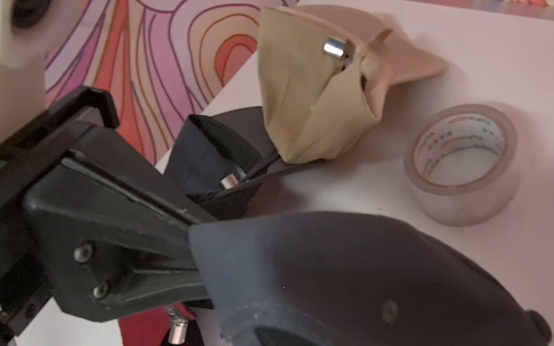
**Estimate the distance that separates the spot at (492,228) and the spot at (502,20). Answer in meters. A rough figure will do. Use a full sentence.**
As the crow flies, the spot at (492,228) to the spot at (502,20) is 0.27 m.

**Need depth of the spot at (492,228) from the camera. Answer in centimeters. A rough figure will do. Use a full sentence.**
The spot at (492,228) has a depth from the camera of 36 cm.

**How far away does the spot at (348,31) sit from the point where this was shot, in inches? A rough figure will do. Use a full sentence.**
From where the picture was taken, the spot at (348,31) is about 21 in away.

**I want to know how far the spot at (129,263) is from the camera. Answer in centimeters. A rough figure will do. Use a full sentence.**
Looking through the camera, the spot at (129,263) is about 19 cm away.

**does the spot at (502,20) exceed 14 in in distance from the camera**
Yes.

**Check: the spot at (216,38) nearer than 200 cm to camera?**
Yes.

